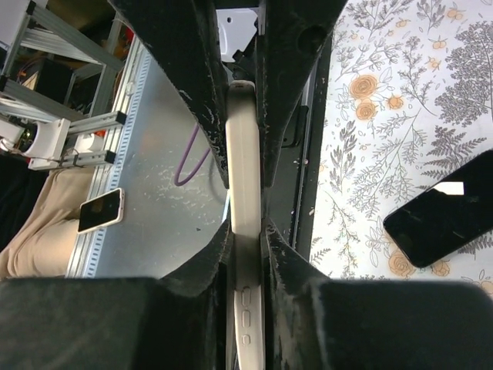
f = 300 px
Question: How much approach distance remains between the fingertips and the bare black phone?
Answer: roughly 11.1 centimeters

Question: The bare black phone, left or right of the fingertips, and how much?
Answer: right by 22.6 centimeters

